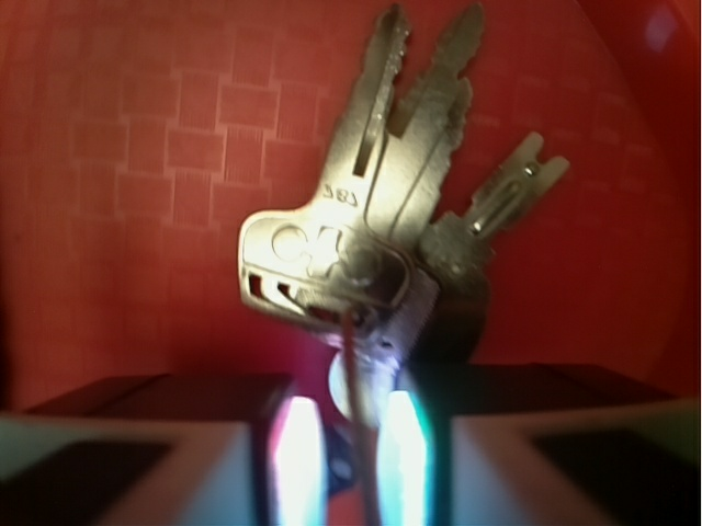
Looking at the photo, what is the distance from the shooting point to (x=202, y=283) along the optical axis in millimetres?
72

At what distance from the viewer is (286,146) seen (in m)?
0.068

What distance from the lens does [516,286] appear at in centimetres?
7.4

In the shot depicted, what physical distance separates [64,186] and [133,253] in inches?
0.73

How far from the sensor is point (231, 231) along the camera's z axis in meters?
0.070

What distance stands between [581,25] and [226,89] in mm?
71

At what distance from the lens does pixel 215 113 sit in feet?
0.218

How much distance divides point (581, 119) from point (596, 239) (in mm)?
25

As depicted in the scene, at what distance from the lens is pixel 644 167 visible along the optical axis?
0.233ft

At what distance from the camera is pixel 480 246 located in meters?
0.071

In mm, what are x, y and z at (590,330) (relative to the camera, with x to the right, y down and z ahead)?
(57, 14, 77)

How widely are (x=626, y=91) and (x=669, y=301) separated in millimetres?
48

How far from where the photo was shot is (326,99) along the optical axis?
6.7 cm

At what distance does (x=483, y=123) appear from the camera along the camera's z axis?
68 mm

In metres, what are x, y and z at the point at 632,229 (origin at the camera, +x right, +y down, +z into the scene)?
(0.065, -0.008, 0.073)

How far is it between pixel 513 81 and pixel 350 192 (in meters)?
0.038

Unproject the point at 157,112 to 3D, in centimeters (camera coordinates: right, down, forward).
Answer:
(-3.3, -2.9, 6.6)
